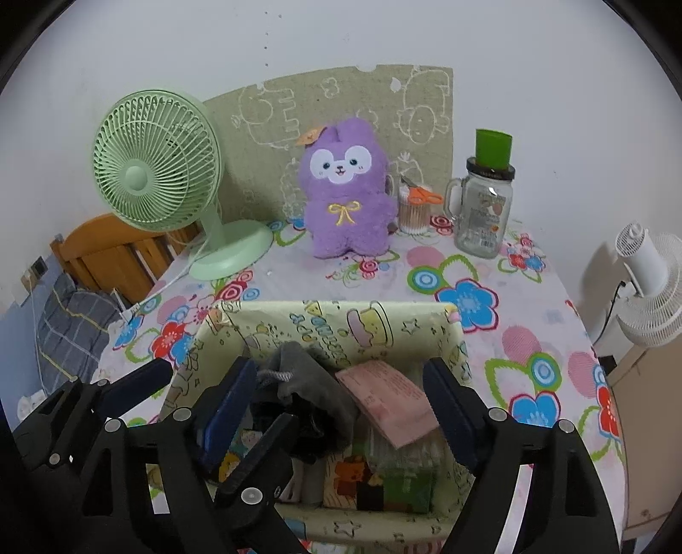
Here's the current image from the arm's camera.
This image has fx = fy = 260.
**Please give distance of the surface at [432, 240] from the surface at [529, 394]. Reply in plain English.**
They're about 280mm apart.

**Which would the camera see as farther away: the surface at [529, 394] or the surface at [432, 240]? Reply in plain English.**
The surface at [432, 240] is the farther one.

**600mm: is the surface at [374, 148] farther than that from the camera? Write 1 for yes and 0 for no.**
0

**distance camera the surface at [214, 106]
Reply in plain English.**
I'd estimate 358mm.

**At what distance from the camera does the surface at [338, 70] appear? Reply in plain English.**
Its depth is about 310mm.

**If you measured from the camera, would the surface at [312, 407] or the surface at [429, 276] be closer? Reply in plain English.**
The surface at [312, 407].

